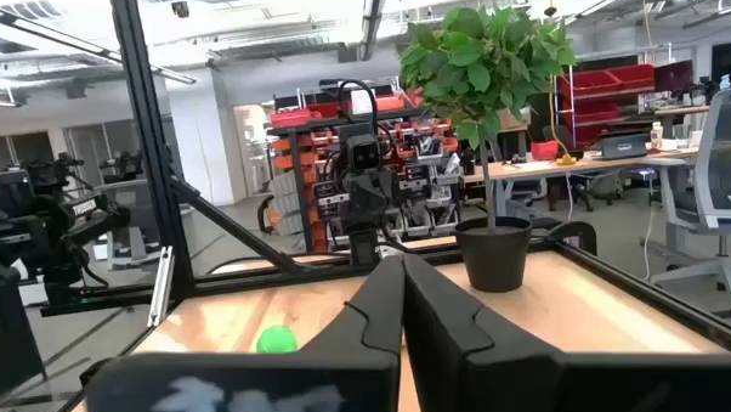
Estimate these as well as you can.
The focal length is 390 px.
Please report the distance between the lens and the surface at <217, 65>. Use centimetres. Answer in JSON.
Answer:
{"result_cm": 484.8}
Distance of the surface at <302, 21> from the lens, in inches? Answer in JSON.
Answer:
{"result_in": 181.7}
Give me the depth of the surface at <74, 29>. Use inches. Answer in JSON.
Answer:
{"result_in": 155.8}
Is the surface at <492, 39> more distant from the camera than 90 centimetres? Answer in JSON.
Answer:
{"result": false}
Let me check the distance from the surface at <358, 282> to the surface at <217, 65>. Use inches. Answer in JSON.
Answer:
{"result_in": 193.1}
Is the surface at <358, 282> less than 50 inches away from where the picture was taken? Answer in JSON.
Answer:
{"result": true}
